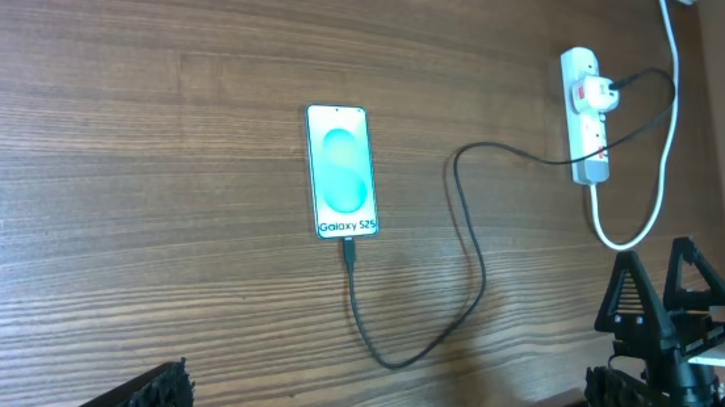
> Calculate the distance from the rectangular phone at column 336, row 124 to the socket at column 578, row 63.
15.9 inches
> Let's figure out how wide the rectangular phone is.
2.8 inches
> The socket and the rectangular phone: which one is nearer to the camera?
The rectangular phone
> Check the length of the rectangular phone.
5.6 inches
